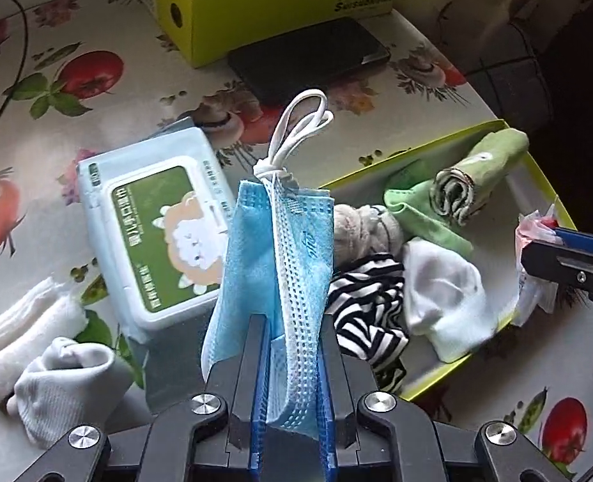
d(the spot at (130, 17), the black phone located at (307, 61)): 21 cm
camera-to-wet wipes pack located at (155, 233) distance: 21 cm
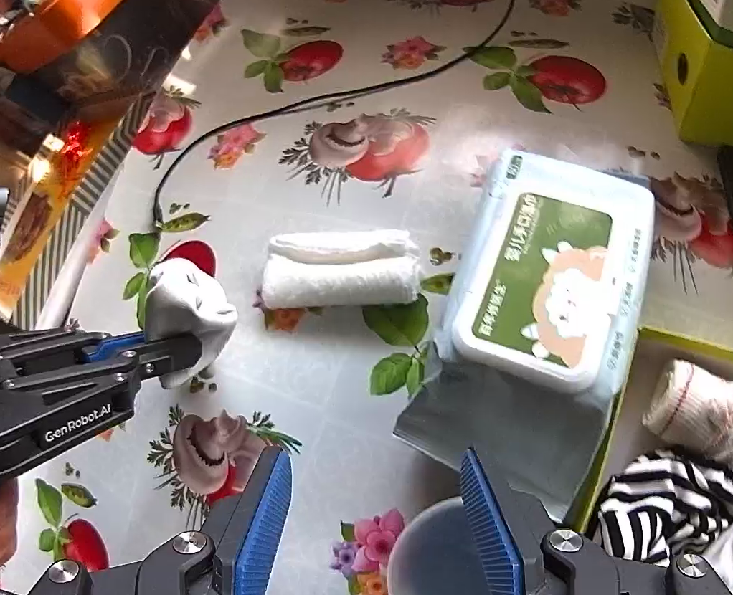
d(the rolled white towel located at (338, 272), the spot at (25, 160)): 62 cm
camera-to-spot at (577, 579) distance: 6 cm
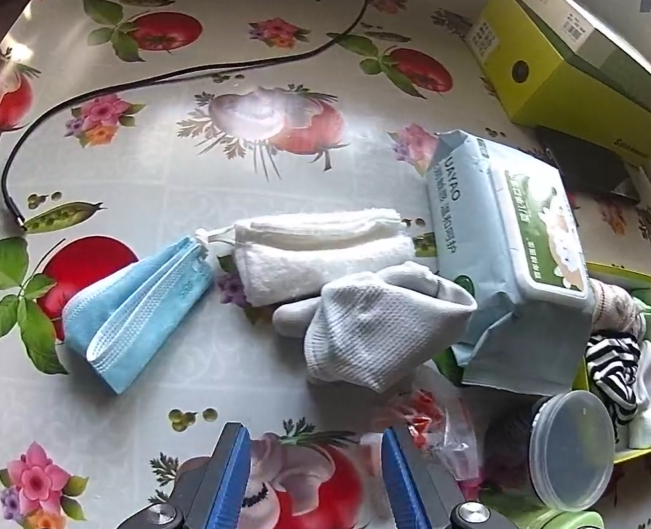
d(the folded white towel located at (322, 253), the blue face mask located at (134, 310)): 11 cm
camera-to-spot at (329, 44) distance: 35 cm
